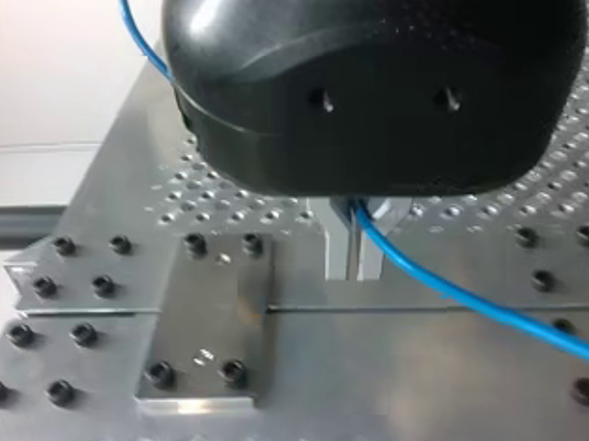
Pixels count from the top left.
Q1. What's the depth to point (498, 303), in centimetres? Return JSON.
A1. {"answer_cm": 25.7}

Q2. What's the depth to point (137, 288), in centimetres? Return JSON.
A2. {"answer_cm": 28.4}

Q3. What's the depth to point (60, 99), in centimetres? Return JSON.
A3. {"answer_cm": 155.5}

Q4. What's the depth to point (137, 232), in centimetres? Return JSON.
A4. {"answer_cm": 31.7}

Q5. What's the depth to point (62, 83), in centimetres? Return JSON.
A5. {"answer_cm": 152.4}

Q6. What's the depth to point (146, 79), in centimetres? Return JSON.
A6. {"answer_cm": 46.3}

